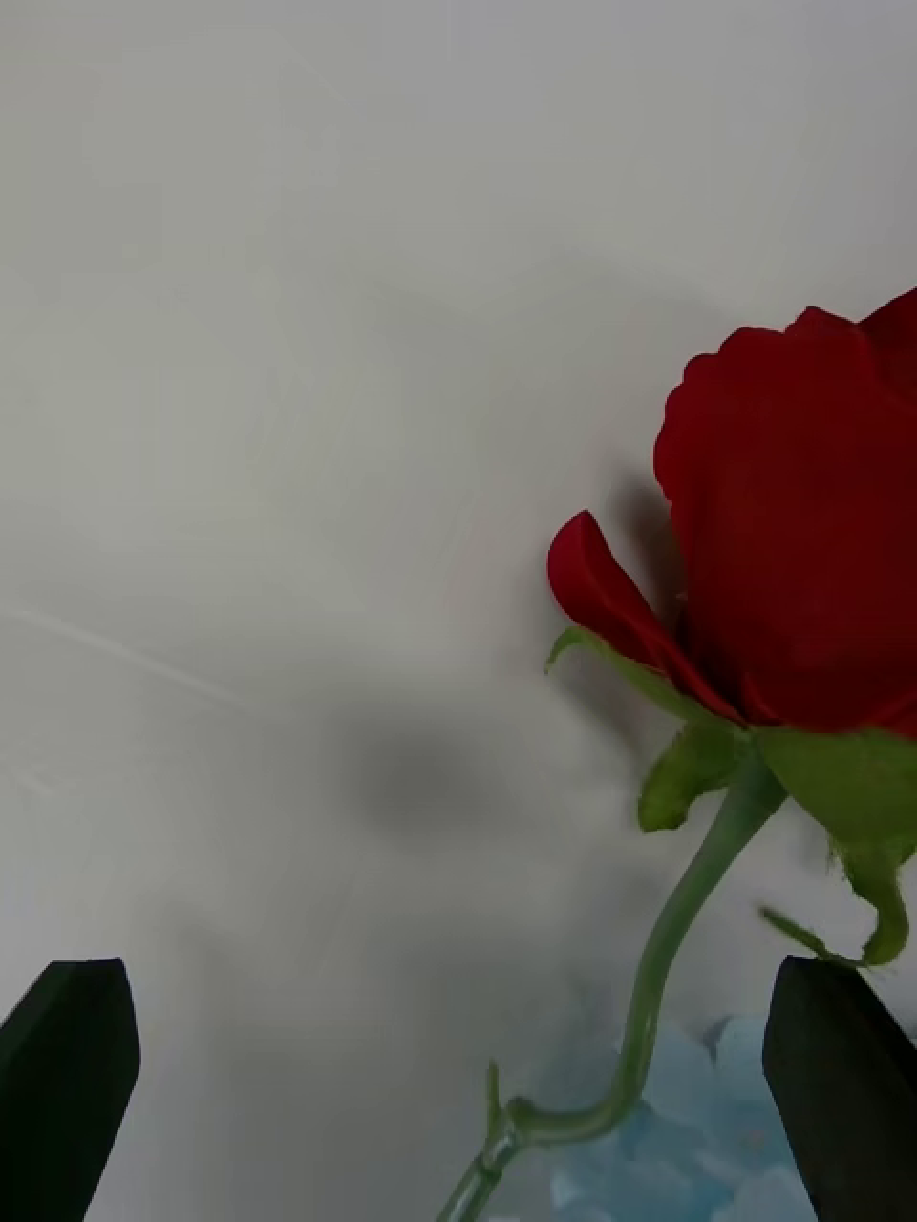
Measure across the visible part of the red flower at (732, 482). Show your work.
Actual span ≈ 4.9 cm
Edge pixels: (732, 335), (732, 718)
Span in pixels = 718 − 335 = 383 px
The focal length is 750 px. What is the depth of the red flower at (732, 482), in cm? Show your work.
Depth = focal length × actual span ÷ span in pixels = 750 × 4.9 ÷ 383 = 9.6 cm
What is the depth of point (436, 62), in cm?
12.2
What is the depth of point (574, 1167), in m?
0.166
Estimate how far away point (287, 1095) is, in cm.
16.3
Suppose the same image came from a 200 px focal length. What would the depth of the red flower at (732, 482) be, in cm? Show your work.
Depth = focal length × actual span ÷ span in pixels = 200 × 4.9 ÷ 383 = 2.6 cm
